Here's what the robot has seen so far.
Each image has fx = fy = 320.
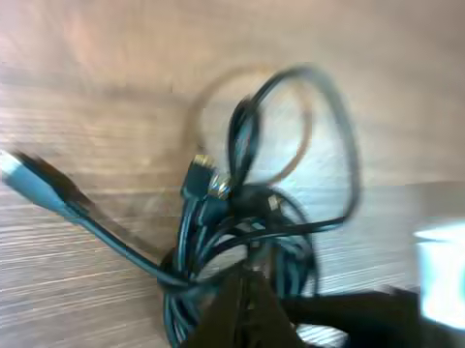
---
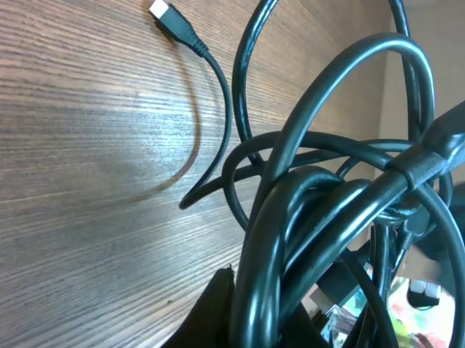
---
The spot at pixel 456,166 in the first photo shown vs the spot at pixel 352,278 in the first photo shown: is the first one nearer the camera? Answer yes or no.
no

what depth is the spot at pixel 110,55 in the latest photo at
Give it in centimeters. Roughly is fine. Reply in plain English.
Approximately 19 cm.

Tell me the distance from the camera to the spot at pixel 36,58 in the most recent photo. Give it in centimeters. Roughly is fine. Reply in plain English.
15 cm or so.

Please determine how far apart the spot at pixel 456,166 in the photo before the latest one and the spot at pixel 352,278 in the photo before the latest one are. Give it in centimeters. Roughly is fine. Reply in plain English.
Around 18 cm.

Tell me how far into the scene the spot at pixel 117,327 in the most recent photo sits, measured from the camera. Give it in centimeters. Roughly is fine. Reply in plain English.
Roughly 21 cm.

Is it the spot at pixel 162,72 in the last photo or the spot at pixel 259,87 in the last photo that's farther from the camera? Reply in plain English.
the spot at pixel 259,87 in the last photo

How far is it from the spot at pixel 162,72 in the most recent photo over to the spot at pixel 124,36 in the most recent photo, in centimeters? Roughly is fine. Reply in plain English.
My estimate is 3 cm.

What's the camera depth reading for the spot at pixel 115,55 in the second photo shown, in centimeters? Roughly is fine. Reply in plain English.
That's 19 cm.

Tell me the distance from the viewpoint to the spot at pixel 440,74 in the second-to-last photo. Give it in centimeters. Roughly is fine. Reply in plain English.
Maybe 29 cm.

